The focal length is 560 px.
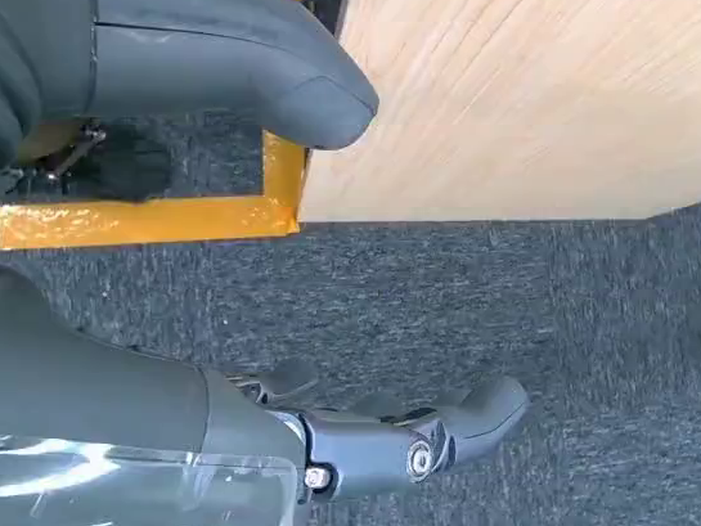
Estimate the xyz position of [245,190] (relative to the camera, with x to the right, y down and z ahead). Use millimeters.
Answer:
(-152, -105, 817)

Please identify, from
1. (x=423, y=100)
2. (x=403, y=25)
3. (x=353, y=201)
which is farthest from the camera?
(x=353, y=201)

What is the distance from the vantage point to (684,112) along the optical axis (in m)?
0.436

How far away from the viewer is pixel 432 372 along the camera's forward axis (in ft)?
2.669

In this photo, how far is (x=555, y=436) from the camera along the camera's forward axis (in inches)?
32.41

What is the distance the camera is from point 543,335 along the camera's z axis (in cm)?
84.1

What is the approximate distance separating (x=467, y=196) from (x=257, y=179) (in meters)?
0.311

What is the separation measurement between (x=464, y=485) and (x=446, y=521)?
5.5 cm

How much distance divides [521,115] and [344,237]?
0.424 meters

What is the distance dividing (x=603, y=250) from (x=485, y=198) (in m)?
0.287

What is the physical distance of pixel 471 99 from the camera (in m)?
0.406

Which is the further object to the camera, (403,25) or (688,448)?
(688,448)

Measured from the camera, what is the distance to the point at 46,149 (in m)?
0.646

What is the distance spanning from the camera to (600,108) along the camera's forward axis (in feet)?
1.394

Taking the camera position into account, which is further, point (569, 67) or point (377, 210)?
point (377, 210)

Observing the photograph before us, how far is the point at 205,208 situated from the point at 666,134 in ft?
1.935

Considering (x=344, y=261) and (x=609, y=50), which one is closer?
(x=609, y=50)

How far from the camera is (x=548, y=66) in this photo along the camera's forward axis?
0.353 m

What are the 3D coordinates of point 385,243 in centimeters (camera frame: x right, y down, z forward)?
(5.3, -2.9, 83.1)

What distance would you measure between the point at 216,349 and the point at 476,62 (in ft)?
1.854

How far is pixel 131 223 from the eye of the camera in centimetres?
79.0

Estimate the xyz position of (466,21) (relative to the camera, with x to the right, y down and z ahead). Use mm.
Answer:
(64, -133, 299)

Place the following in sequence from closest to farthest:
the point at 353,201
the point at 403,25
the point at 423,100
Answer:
1. the point at 403,25
2. the point at 423,100
3. the point at 353,201
